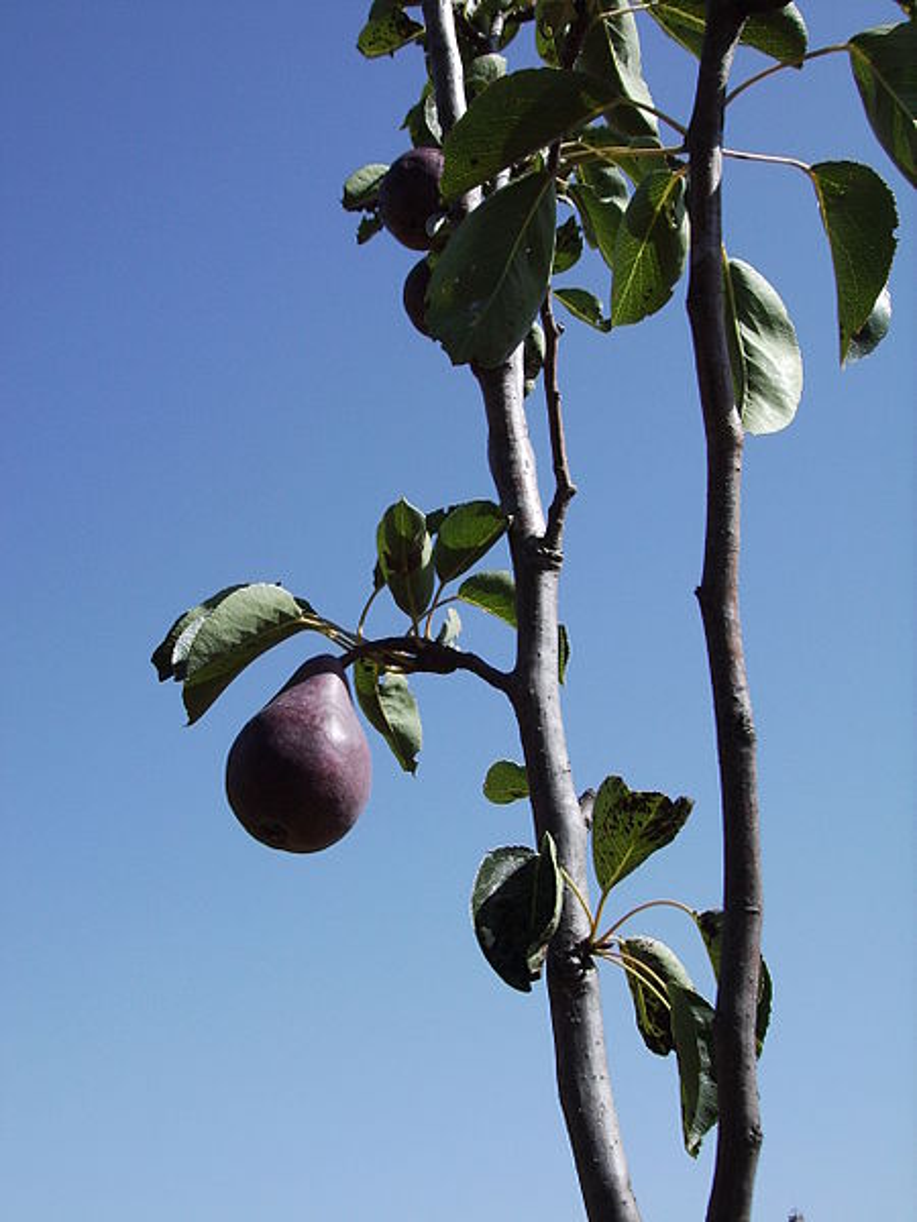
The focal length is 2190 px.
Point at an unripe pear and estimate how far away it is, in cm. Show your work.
Location: (302, 762)
Opposite edges: (280, 848), (329, 654)
Size in pixels = √((329 − 280)² + (848 − 654)²) = 200 px
Physical size ≈ 8.5 cm
Distance = focal length × physical size / size in pixels = 2190 × 8.5 / 200 = 93.1 cm
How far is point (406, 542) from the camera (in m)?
1.020
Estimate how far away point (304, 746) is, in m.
0.928
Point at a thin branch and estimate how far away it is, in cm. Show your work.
Location: (426, 658)
Opposite edges: (353, 646), (510, 677)
Size in pixels = √((510 − 353)² + (677 − 646)²) = 160 px
Physical size ≈ 6.9 cm
Distance = focal length × physical size / size in pixels = 2190 × 6.9 / 160 = 94.4 cm
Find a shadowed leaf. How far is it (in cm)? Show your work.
Location: (518, 911)
Opposite edges: (512, 986), (522, 848)
Size in pixels = √((522 − 512)² + (986 − 848)²) = 138 px
Physical size ≈ 5.3 cm
Distance = focal length × physical size / size in pixels = 2190 × 5.3 / 138 = 84.1 cm
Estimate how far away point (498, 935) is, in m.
0.836
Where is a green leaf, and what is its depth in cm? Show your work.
Location: (856, 239)
Opposite edges: (842, 363), (850, 161)
Size in pixels = √((850 − 842)² + (363 − 161)²) = 202 px
Physical size ≈ 8.2 cm
Distance = focal length × physical size / size in pixels = 2190 × 8.2 / 202 = 88.9 cm
